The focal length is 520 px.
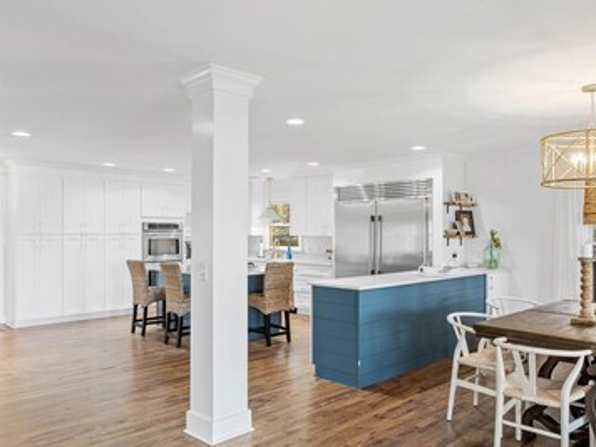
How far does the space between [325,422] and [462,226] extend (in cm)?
364

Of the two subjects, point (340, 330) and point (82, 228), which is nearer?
point (340, 330)

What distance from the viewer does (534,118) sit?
14.5 feet

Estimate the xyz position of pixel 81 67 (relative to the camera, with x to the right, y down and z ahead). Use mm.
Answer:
(-1345, -983, 3421)

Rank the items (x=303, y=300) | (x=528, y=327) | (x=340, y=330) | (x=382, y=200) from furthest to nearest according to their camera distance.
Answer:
(x=303, y=300) → (x=382, y=200) → (x=340, y=330) → (x=528, y=327)

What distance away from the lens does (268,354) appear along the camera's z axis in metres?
5.82

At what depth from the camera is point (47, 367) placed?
18.1 ft

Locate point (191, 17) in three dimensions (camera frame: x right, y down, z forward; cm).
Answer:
(-50, -100, 258)

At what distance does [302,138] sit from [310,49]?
104 inches

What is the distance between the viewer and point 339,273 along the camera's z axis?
7675 mm

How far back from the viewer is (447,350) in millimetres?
5400

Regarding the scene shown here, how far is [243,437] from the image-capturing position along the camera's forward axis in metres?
3.45

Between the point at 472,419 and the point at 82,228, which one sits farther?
the point at 82,228

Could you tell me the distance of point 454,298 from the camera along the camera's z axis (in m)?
5.50

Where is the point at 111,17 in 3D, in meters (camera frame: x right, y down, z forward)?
(-0.89, -1.00, 2.61)

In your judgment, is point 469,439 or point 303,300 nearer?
point 469,439

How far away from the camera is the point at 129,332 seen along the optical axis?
7235mm

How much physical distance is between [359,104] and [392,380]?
2484mm

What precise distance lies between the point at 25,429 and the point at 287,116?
307cm

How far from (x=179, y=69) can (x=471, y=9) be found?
73.8 inches

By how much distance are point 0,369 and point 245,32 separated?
4.54m

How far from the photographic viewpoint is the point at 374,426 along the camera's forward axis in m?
3.59

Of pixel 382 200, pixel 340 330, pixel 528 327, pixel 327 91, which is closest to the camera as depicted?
pixel 528 327
